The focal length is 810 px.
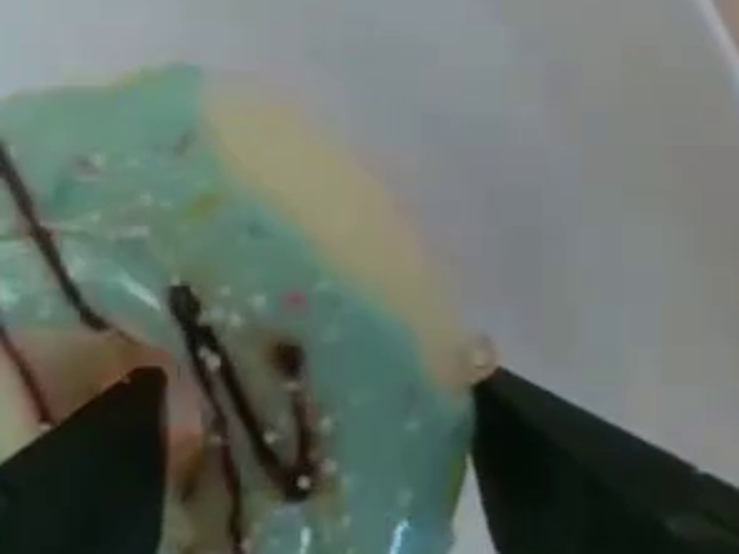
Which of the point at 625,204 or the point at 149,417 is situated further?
the point at 625,204

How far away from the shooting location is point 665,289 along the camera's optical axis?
13.8 centimetres

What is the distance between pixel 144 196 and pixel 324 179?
0.033 m

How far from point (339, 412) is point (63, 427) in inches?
1.25

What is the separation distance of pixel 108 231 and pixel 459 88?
60mm

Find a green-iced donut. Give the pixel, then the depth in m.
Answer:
(174, 427), 0.096 m

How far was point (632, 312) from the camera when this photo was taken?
0.455 feet

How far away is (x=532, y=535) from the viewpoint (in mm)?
92

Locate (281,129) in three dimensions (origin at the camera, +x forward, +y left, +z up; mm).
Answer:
(122, 13, 22)

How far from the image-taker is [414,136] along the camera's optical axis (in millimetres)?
128

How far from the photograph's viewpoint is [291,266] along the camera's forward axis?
0.095 meters

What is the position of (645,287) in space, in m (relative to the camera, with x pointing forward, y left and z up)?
(0.138, -0.043, -0.002)

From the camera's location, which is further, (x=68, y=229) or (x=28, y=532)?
(x=68, y=229)

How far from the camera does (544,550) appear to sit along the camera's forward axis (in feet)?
0.292

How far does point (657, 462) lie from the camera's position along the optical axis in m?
0.082

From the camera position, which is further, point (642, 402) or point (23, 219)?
point (642, 402)

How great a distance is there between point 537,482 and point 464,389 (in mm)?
17

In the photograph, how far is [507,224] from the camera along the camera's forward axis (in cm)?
13.3
